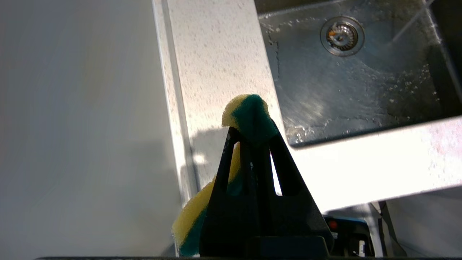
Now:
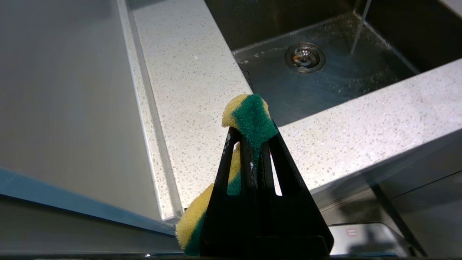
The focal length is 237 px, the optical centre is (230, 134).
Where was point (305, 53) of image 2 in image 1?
[344, 30]
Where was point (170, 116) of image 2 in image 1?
[196, 114]
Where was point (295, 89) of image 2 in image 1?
[321, 73]
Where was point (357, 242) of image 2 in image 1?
[336, 207]
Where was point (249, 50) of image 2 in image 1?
[284, 14]
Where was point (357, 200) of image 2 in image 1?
hidden
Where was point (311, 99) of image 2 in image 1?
[335, 88]
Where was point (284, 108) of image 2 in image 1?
[305, 94]
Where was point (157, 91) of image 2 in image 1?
[185, 82]
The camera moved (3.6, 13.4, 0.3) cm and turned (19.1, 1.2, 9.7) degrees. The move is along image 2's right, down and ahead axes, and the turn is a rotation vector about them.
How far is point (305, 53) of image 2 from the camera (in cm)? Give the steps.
In image 1: (344, 30)
Lens distortion: small
With the camera's turn undone = (344, 30) rotated by (-19.1, -1.2, -9.7) degrees = (317, 100)
Disparity in y = 100 - 53 = 47 px
Pixels from centre = 100 - 134 = -34 px
Depth = (focal length * move down - pixels from centre * move ahead) / disparity = (237 * 13.4 - (-34) * 0.3) / 47 = (3175.8 - (-10.2)) / 47 = 3186 / 47 = 67.8 cm
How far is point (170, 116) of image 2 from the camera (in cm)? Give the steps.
In image 1: (196, 114)
Lens distortion: small
With the camera's turn undone = (196, 114) rotated by (-19.1, -1.2, -9.7) degrees = (194, 201)
Disparity in y = 201 - 116 = 85 px
Pixels from centre = 201 - 134 = 67 px
Depth = (focal length * move down - pixels from centre * move ahead) / disparity = (237 * 13.4 - 67 * 0.3) / 85 = (3175.8 - 20.1) / 85 = 3155.7 / 85 = 37.1 cm
